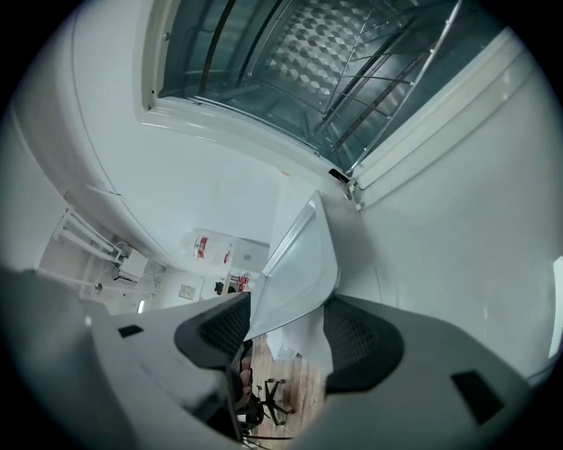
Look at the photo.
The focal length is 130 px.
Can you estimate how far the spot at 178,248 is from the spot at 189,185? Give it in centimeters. 151.9 centimetres.
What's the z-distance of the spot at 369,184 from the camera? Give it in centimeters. 11.3 centimetres.
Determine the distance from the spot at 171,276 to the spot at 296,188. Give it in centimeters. 483.2 centimetres.
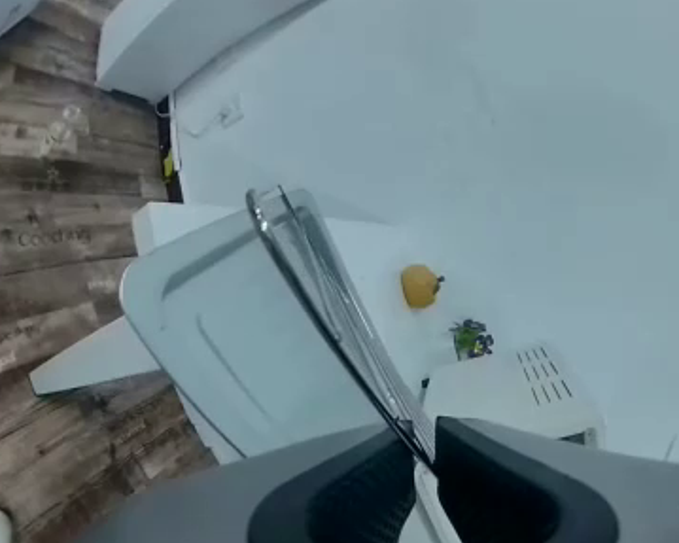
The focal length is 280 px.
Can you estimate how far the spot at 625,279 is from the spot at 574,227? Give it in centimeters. 19.6 centimetres.
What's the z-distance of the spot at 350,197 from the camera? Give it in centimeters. 74.3 centimetres.
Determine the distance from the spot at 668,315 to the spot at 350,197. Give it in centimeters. 92.2 centimetres.
